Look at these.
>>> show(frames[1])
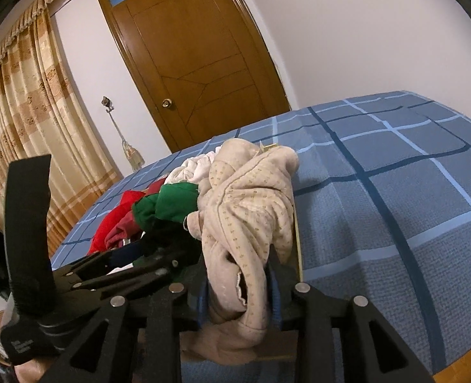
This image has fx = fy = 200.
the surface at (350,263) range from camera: 13 centimeters
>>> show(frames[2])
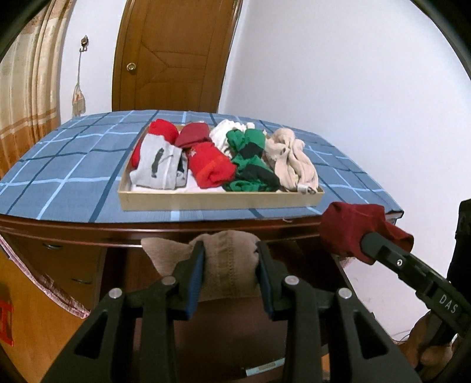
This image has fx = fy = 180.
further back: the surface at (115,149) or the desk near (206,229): The surface at (115,149)
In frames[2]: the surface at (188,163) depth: 27 centimeters
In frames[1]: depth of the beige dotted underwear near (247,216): 12 centimeters
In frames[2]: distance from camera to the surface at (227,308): 27 centimeters
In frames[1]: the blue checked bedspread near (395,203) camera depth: 15 centimeters
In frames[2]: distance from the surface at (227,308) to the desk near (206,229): 16 centimeters
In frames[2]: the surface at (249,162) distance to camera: 27 centimeters
